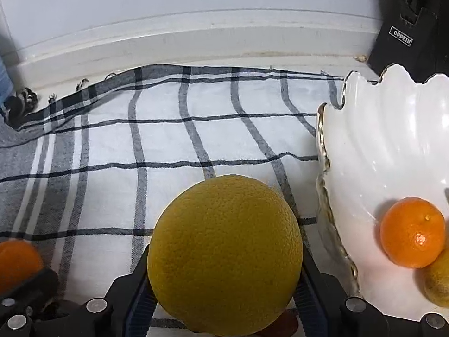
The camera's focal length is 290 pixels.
Determine whether the large yellow citrus fruit near (x=224, y=250) is wider than 30 mm.
Yep
From the camera's point of view, is the white scalloped bowl or the large yellow citrus fruit near (x=224, y=250) farther away?
The white scalloped bowl
